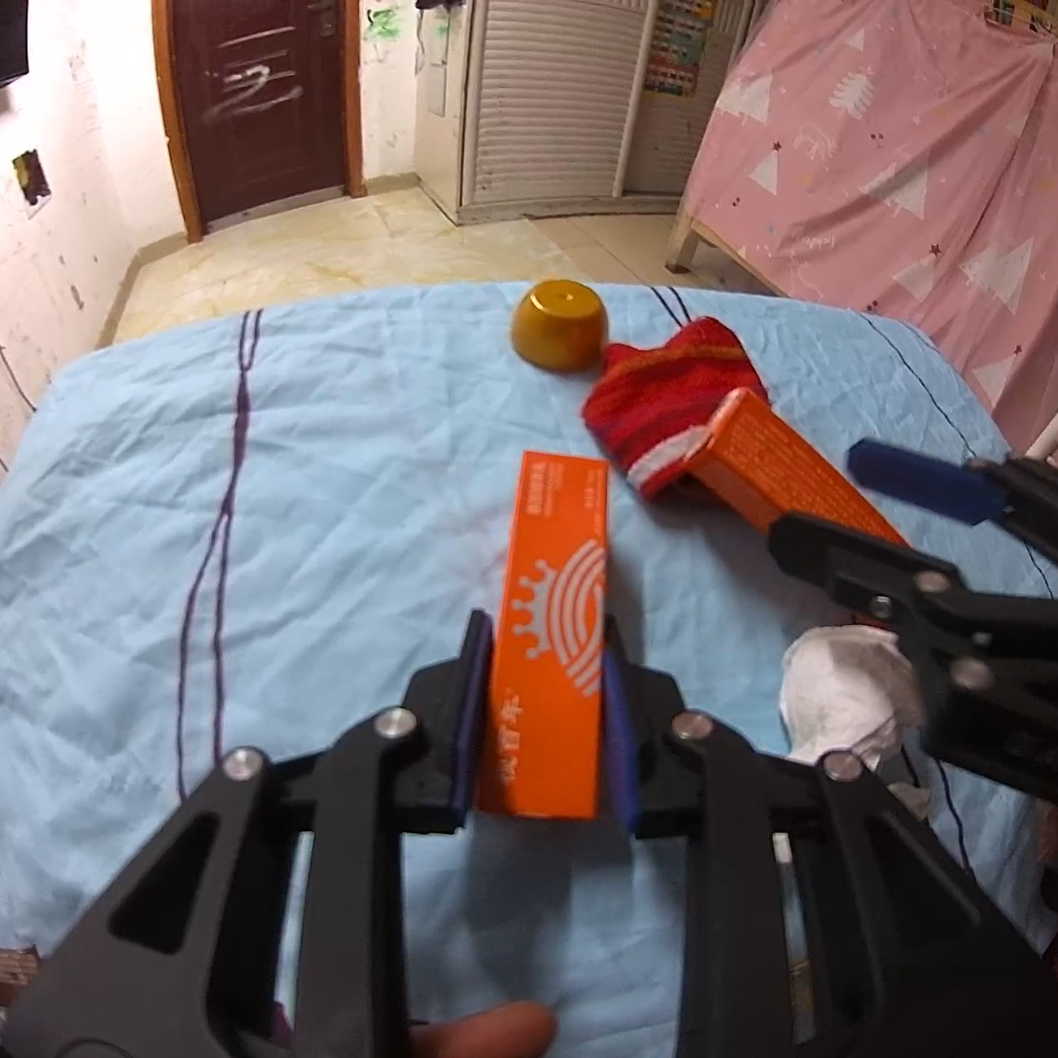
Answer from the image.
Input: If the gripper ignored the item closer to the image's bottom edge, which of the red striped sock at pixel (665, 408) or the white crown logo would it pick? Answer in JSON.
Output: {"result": "the red striped sock"}
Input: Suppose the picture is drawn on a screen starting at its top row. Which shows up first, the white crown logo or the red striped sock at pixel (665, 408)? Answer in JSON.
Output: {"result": "the red striped sock"}
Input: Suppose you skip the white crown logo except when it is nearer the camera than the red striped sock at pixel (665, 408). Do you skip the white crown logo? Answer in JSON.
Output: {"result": "no"}
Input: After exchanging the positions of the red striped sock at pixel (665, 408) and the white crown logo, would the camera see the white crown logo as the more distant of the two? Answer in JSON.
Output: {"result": "yes"}
